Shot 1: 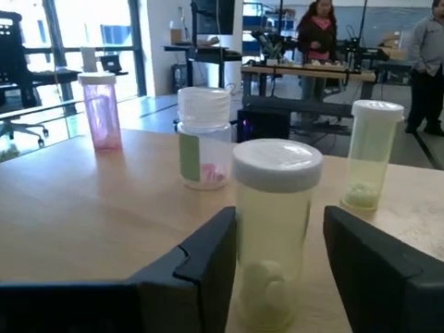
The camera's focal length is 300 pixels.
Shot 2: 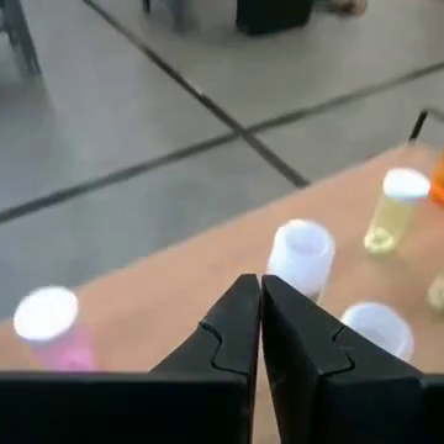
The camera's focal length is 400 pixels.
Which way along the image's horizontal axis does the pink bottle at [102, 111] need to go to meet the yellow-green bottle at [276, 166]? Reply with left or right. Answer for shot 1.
Right.
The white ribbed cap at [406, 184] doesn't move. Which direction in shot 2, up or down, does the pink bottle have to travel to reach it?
Up.
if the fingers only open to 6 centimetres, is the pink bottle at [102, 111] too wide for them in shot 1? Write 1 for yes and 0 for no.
0
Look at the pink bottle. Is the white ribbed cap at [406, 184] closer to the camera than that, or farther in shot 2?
Farther.
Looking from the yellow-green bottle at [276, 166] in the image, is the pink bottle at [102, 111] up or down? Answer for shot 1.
Up.
